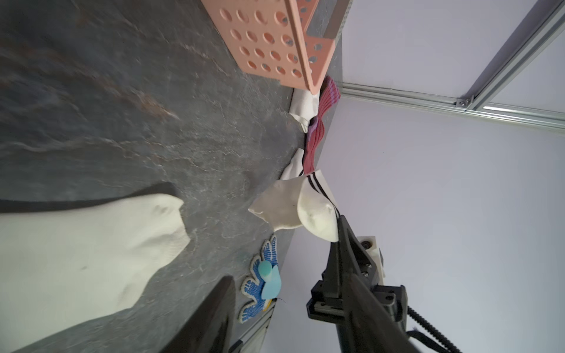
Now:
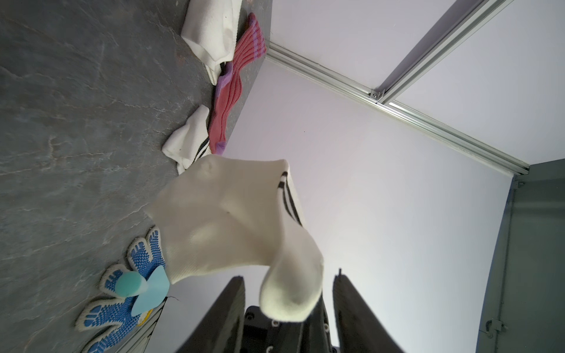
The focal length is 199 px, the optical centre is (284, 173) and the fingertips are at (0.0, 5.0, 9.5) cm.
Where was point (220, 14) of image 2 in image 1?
[311, 95]
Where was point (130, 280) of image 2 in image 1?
[265, 266]
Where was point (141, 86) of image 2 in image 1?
[272, 146]
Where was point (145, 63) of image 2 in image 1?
[274, 134]
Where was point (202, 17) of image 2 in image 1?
[301, 101]
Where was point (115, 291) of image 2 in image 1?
[257, 272]
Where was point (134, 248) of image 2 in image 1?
[264, 246]
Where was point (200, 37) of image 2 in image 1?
[300, 112]
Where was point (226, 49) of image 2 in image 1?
[314, 111]
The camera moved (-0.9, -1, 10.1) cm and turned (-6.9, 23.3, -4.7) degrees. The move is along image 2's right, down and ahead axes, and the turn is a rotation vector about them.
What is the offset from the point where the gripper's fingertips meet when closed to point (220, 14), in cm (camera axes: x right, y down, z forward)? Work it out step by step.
In image 1: (311, 95)
Lens distortion: small
Corrected for the turn = (311, 95) rotated by (6.9, -23.3, 4.7) degrees = (236, 63)
Disparity in y = 63 − 14 = 49 px
Pixels from centre = 63 − 173 = -110 px
Depth = (focal length × move down − pixels from centre × move ahead) ÷ disparity = (199 × (-1) − (-110) × 10.1) ÷ 49 = (-199 − (-1111)) ÷ 49 = 912 ÷ 49 = 18.6 cm
Right of the camera ≈ -6.0 cm
Down from the camera ≈ -14.0 cm
From the fingertips = (right, down, depth) − fingertips = (-6.0, -14.0, 18.6) − (0.0, 5.0, 9.5) = (-6.0, -19.0, 9.1) cm
Is that point where the fingertips would close? no
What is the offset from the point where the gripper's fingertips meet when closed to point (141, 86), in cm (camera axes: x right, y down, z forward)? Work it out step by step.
In image 1: (272, 146)
Lens distortion: small
Corrected for the turn = (272, 146) rotated by (6.9, -23.3, 4.7) degrees = (186, 111)
Disparity in x = 186 − 141 = 45 px
Pixels from centre = 186 − 284 = -98 px
Depth = (focal length × move right − pixels from centre × move ahead) ÷ disparity = (199 × (-0.9) − (-98) × 10.1) ÷ 45 = (-179.1 − (-989.8)) ÷ 45 = 810.7 ÷ 45 = 18.0 cm
Right of the camera ≈ -13.1 cm
Down from the camera ≈ -7.5 cm
From the fingertips = (right, down, depth) − fingertips = (-13.1, -7.5, 18.0) − (0.0, 5.0, 9.5) = (-13.1, -12.5, 8.5) cm
Is that point where the fingertips would close? no
